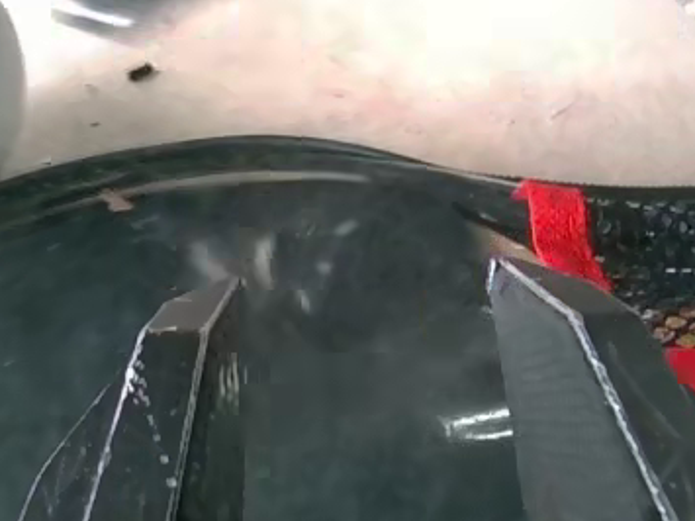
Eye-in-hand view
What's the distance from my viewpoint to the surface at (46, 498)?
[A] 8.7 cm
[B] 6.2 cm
[B]
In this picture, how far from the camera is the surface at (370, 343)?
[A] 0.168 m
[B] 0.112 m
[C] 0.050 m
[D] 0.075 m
[A]
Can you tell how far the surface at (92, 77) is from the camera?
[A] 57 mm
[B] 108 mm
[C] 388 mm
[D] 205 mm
[D]
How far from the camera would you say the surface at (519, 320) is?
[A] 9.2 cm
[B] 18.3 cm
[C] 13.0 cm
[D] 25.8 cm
[A]
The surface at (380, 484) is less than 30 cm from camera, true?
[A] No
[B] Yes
[B]
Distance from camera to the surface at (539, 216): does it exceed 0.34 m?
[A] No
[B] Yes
[A]
